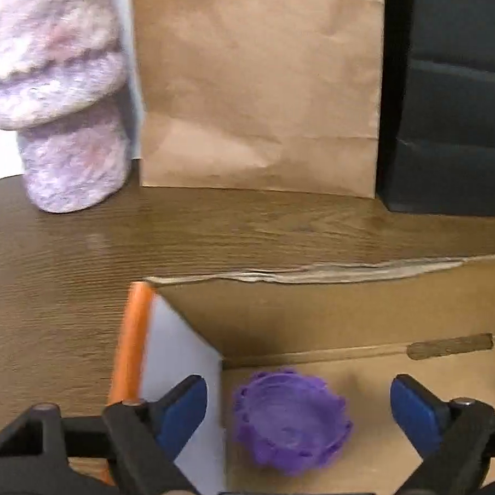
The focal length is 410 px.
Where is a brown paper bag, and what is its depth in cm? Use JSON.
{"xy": [258, 53], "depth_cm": 27.2}
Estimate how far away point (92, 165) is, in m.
0.305
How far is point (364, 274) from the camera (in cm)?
18.3
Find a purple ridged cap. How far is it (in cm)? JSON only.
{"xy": [291, 426], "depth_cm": 17.1}
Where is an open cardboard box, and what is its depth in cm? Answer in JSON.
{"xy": [357, 300], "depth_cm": 19.5}
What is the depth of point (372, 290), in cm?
19.2
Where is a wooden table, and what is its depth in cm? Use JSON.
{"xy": [28, 272], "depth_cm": 26.5}
